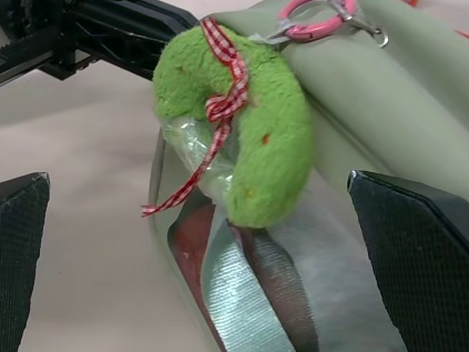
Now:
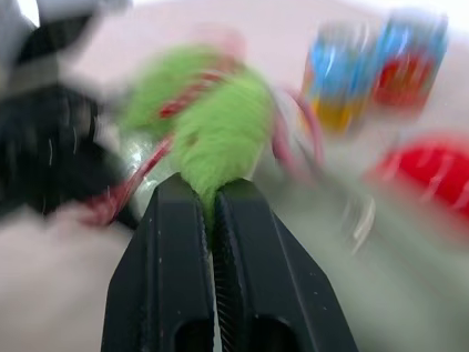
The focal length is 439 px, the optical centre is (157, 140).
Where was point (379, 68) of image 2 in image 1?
out of view
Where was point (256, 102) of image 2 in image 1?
moved
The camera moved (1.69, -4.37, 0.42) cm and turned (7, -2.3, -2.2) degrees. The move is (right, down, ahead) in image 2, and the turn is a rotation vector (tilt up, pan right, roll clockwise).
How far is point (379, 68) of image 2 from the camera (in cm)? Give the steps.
Match in image 1: out of view, so can't triangulate
Depth by eye ≈ 42.0 cm
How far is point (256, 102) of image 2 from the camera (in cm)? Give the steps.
Match in image 1: it moved, so can't triangulate
Depth by eye ≈ 11.0 cm
